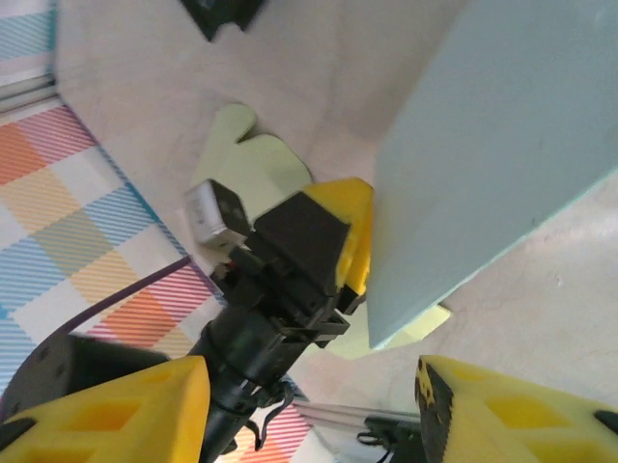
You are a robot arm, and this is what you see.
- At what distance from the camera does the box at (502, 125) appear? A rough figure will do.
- ~5 inches
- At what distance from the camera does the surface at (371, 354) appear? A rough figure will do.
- ~19 inches
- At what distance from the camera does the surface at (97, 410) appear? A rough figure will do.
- ~3 inches
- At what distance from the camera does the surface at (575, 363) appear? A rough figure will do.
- ~12 inches
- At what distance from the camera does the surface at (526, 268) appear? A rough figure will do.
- ~11 inches
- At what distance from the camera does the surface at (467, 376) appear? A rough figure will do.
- ~3 inches
